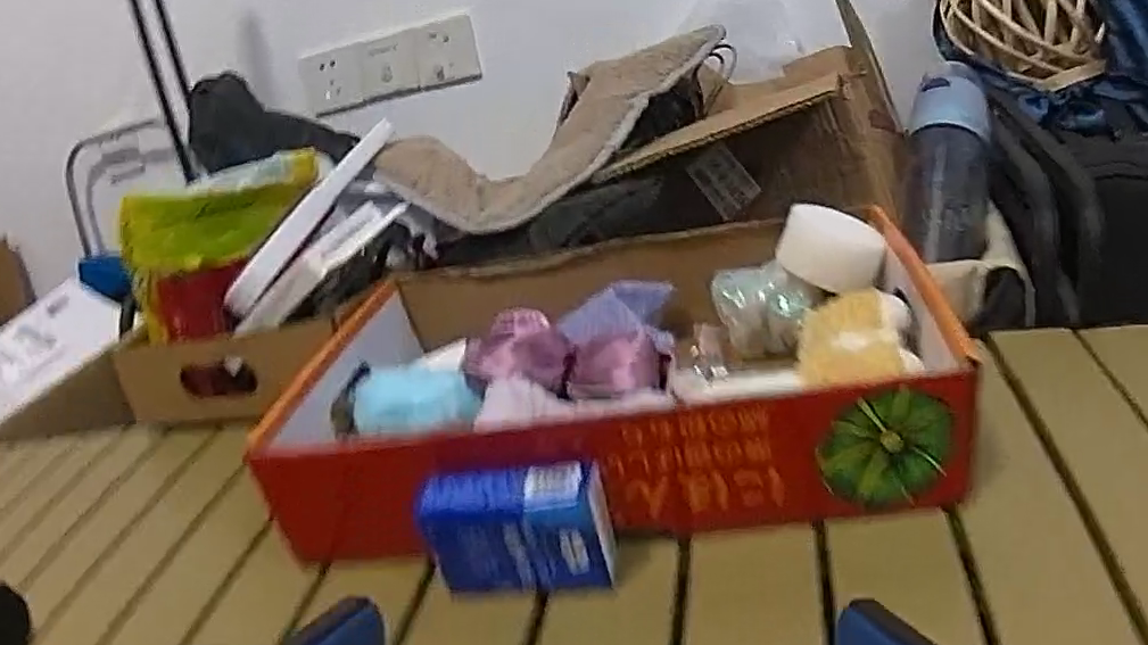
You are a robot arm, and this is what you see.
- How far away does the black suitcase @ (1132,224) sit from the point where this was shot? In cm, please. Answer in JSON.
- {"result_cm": 59.7}
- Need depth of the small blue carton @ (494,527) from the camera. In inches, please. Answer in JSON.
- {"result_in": 12.9}
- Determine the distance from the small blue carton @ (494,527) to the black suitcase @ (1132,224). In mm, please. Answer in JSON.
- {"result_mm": 582}
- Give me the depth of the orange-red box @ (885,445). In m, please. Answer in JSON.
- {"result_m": 0.330}
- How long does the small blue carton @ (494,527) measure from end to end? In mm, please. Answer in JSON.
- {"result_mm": 75}
